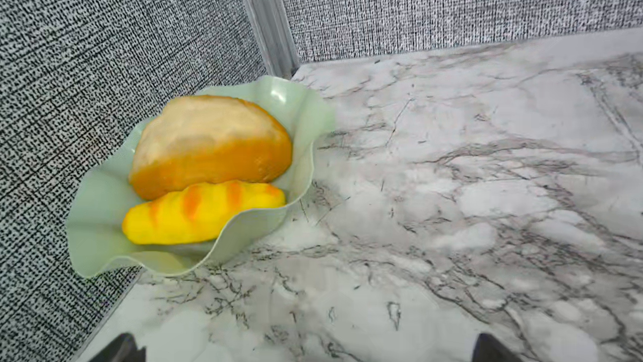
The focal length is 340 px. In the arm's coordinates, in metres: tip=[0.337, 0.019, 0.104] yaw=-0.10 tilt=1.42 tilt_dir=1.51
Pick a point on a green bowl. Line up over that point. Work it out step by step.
Green bowl: pixel (100, 247)
Going straight down, the gripper lands: below the image
Offset right in the image ≈ -0.157 m
Offset up in the image ≈ 0.112 m
Image right, in the arm's axes = (cos(yaw), sin(yaw)) = (cos(-0.10), sin(-0.10)) = (0.995, -0.100)
Image up, in the arm's axes = (-sin(yaw), cos(yaw)) = (0.100, 0.995)
Move = offset right × image right + offset up × image up = -0.157 × (0.995, -0.100) + 0.112 × (0.100, 0.995) = (-0.145, 0.127) m
Target = tip + move = (0.337, 0.019) + (-0.145, 0.127) = (0.192, 0.146) m
Distance to move = √((-0.145)² + 0.127²) = 0.193 m
Lined up already (within 0.02 m)? 0.193 ≥ 0.02, so no
